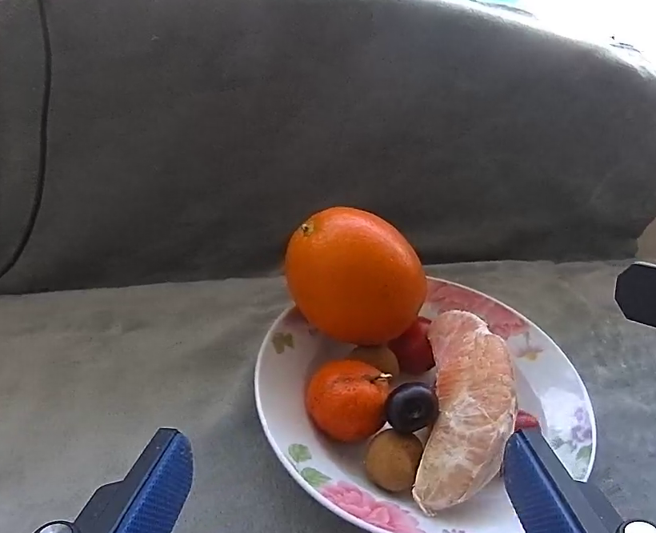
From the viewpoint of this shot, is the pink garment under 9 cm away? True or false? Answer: Not found.
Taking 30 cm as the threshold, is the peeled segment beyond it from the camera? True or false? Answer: False.
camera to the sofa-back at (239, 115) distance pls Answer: 28.0 cm.
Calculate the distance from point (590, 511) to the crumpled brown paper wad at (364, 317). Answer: Not in this picture.
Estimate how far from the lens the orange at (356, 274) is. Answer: 22.4 cm.
